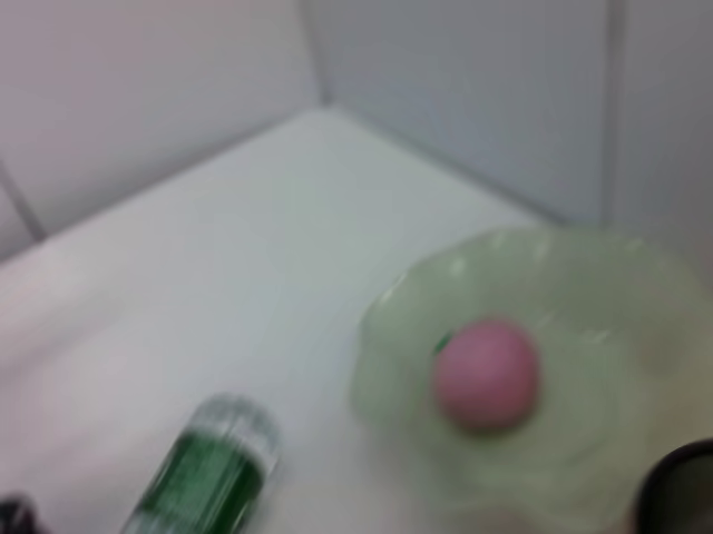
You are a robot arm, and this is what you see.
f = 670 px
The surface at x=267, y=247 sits 62 centimetres from the camera.
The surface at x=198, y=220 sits 68 centimetres from the camera.
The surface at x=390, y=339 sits 44 centimetres from the camera.
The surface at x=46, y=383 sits 54 centimetres from the camera.
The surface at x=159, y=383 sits 52 centimetres from the camera.
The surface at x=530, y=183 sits 56 centimetres from the camera.
